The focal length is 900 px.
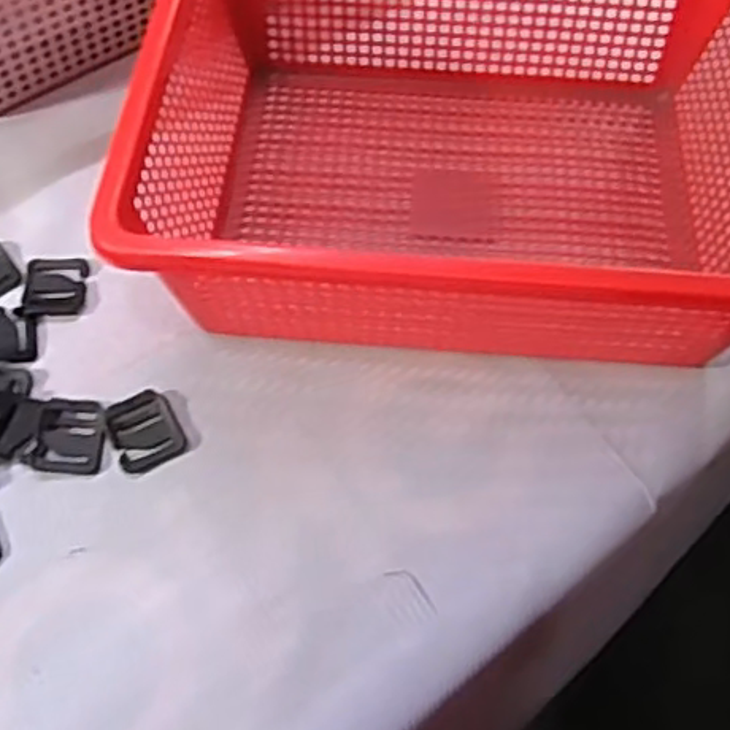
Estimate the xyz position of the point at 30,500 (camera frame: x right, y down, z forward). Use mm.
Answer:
(-146, 58, 403)

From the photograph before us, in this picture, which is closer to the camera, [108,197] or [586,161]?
[108,197]

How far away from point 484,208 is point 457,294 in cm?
11.8

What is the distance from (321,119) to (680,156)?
20.3 cm

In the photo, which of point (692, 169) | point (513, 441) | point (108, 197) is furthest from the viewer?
point (692, 169)

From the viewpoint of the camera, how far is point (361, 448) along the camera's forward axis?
0.42m

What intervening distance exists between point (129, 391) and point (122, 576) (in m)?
0.09

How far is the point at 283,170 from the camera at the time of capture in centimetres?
49.6

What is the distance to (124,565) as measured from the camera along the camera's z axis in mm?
389

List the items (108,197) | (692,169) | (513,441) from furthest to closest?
1. (692,169)
2. (513,441)
3. (108,197)

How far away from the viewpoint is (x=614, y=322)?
1.290ft

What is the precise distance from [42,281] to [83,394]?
0.228 feet

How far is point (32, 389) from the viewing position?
42.8cm

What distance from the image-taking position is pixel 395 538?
0.39 metres

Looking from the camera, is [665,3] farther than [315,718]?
Yes

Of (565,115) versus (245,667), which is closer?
(245,667)

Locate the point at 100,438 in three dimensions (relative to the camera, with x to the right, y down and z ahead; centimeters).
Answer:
(-12.0, 3.2, 41.5)

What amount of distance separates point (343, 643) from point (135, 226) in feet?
0.62

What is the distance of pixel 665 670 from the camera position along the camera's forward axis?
37.42 inches

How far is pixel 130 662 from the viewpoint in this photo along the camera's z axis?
370 mm

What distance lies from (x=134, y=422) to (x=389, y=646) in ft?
0.50

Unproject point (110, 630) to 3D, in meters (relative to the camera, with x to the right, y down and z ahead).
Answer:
(-0.102, 0.105, 0.375)

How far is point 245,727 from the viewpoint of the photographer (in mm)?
362
